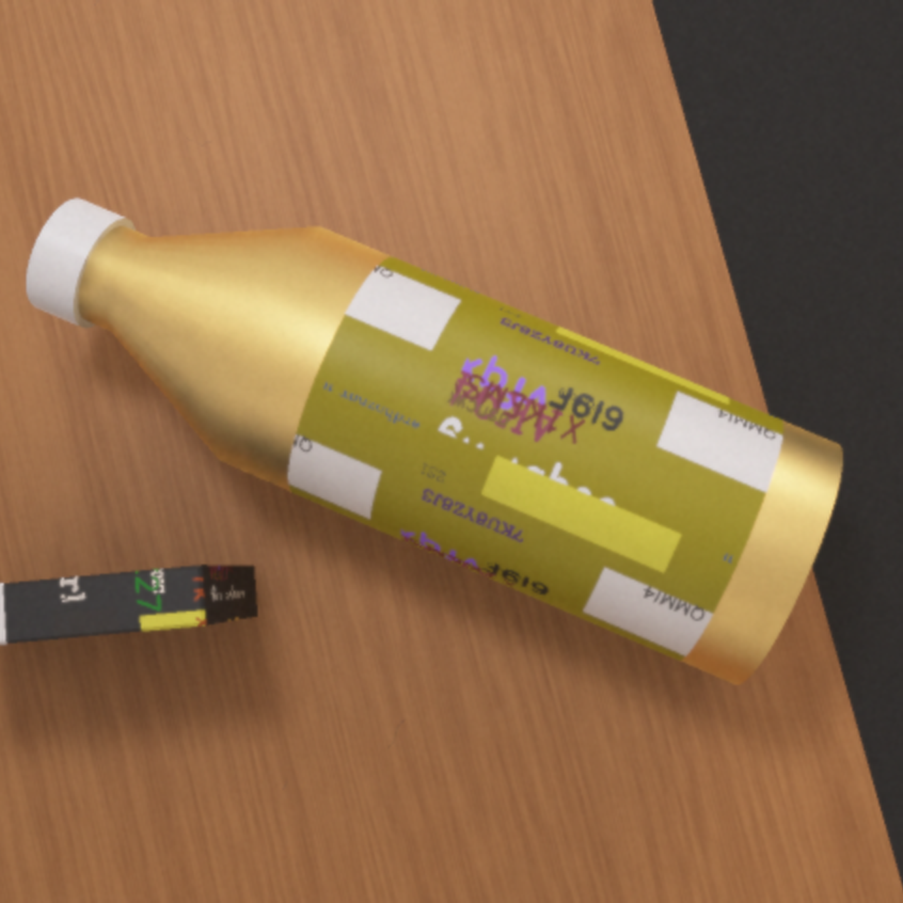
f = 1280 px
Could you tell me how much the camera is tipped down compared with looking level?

84 degrees

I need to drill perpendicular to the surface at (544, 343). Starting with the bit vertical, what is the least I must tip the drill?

49 degrees

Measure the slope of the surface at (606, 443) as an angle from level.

13 degrees

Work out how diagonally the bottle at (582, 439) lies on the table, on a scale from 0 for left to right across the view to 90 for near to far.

24 degrees

